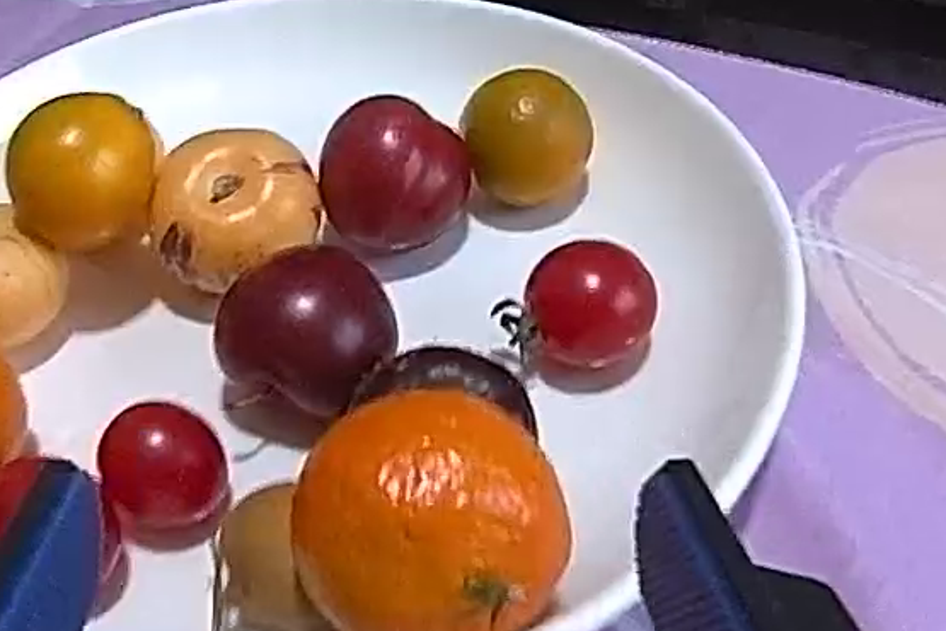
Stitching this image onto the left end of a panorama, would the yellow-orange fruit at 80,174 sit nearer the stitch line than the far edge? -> no
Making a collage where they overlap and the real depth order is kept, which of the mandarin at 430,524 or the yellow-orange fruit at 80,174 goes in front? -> the mandarin
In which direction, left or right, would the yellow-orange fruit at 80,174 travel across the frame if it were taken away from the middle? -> left
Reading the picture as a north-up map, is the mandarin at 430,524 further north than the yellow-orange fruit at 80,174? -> no
